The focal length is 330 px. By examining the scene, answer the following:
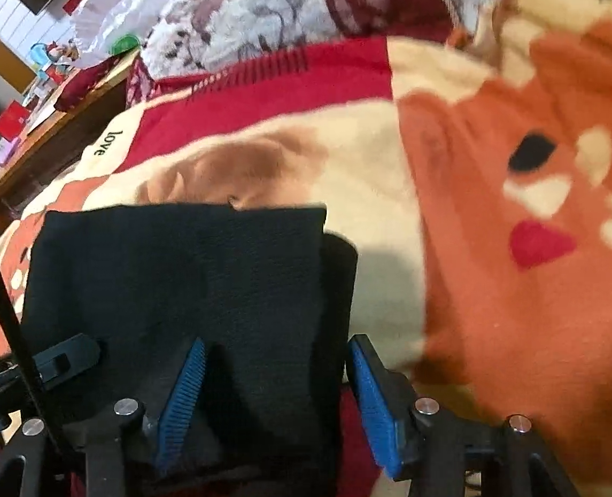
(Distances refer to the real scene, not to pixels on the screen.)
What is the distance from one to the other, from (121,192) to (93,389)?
209 millimetres

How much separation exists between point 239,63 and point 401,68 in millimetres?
196

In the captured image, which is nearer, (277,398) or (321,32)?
(277,398)

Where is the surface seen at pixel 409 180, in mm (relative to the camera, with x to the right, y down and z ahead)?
(67, -43, 202)

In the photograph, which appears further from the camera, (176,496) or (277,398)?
(176,496)

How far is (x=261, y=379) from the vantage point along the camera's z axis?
108mm

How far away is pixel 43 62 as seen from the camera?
56.21 inches

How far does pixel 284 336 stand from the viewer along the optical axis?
116mm

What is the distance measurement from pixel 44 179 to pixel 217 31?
3.372 feet

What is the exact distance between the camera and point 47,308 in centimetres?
14.3

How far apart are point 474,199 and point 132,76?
550mm

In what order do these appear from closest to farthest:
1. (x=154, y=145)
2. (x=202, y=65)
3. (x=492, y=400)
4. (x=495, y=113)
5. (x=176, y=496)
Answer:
(x=492, y=400)
(x=176, y=496)
(x=495, y=113)
(x=154, y=145)
(x=202, y=65)

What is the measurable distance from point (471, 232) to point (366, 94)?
171mm

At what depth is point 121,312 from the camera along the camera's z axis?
0.142 m

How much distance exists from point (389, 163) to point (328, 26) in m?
0.245

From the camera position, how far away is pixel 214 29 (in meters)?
0.364

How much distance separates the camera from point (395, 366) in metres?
0.152

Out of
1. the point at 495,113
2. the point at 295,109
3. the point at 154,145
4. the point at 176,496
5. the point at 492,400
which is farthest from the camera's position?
the point at 154,145

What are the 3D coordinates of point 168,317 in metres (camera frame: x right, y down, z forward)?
(-0.061, 0.031, 0.137)

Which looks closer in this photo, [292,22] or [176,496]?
[176,496]

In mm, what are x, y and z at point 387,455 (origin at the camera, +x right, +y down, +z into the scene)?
(21, 50, 68)

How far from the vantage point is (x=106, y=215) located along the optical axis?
0.162 m

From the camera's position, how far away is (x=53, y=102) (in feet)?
3.032
